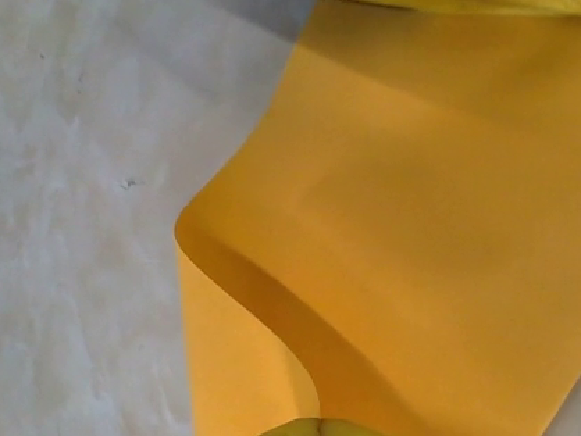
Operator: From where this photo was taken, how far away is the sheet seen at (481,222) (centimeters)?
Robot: 10.8
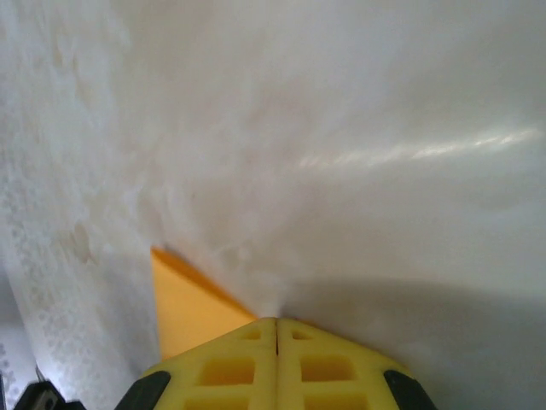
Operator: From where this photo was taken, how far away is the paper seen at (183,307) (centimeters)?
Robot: 12.8
